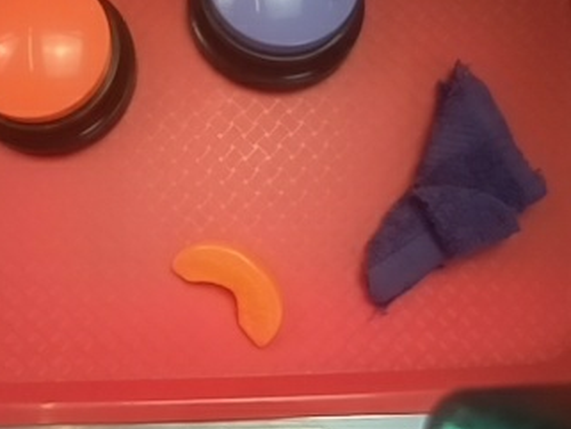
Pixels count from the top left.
Range to point 541,194 in cm?

About 30.2cm.

How far do you reckon the purple-blue cloth wad near 450,193 is from the orange button near 41,54 in cm?

About 19.5cm.

How far are point 73,278 and point 516,285 from each other in cm?

About 22.0cm.

Tell me the distance between point 13,210 and point 283,310. Report lengths in cm.

About 14.1cm.

Give an estimate of the distance between point 541,194 and point 550,61. Report lengths in cm.

About 7.5cm.

Depth estimate for the orange button near 41,54, please. Report lengths in cm.

About 24.9cm.

